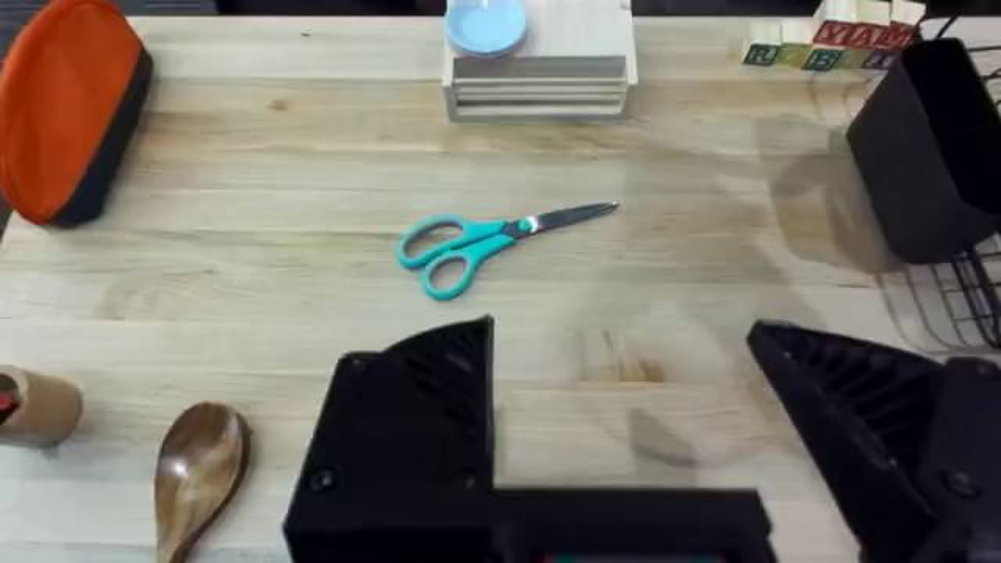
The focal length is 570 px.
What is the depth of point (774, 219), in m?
0.534
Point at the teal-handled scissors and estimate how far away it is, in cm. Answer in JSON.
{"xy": [488, 243], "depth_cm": 52.2}
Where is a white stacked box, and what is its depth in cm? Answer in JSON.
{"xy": [538, 66], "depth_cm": 55.1}
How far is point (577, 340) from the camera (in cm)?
49.7
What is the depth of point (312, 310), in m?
0.515
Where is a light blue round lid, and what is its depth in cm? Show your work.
Location: (487, 24)
Endpoints: (444, 28), (526, 28)
Size in pixels = 526 - 444 = 82 px
Physical size ≈ 7.7 cm
Distance from the camera = focal length · physical size / size in pixels = 570 · 7.7 / 82 = 53.5 cm
